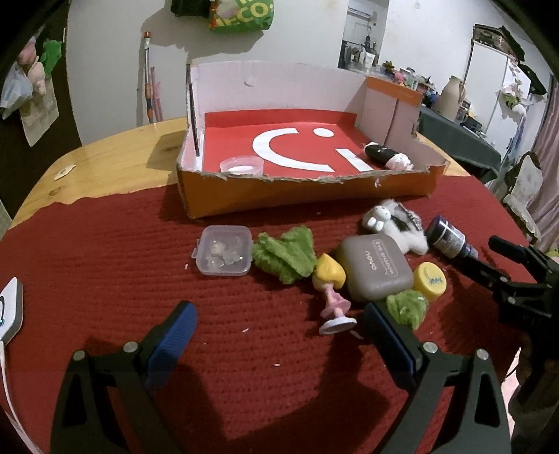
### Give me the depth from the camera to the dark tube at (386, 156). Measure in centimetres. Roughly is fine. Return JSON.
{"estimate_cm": 20}

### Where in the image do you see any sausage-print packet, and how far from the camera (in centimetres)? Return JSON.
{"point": null, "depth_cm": null}

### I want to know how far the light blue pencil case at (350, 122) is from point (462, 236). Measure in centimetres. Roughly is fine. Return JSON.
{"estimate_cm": null}

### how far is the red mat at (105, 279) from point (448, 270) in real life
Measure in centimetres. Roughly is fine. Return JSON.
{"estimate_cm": 26}

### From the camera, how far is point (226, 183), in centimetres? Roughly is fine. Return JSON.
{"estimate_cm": 12}

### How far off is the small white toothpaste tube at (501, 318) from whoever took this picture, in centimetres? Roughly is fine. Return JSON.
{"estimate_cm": null}

